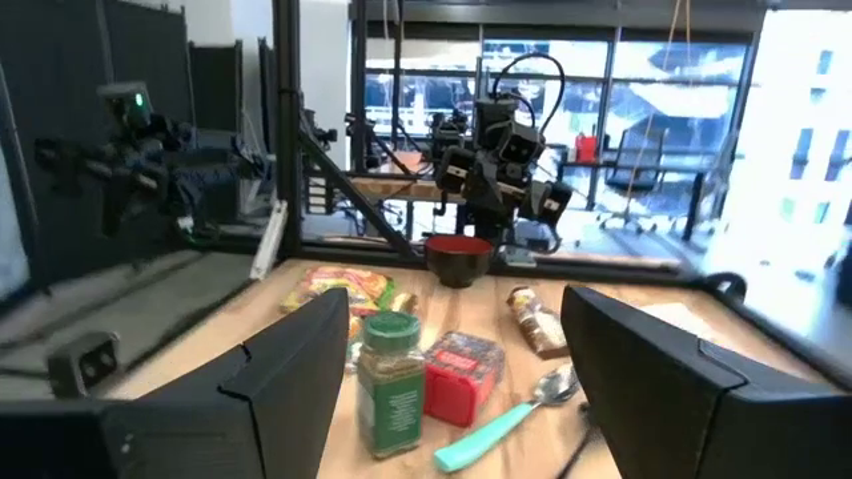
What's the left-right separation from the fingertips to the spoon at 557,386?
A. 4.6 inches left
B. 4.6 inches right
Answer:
B.
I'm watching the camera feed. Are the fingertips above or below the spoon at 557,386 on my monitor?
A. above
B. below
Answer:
A.
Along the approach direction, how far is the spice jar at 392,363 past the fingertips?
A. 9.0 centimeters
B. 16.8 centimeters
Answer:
B.
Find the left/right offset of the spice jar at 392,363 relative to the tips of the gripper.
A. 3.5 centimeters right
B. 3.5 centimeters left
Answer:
B.
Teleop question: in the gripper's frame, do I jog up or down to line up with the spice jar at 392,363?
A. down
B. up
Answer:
A.
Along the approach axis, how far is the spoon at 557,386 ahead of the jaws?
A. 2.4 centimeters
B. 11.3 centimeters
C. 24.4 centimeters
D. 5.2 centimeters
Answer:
C.
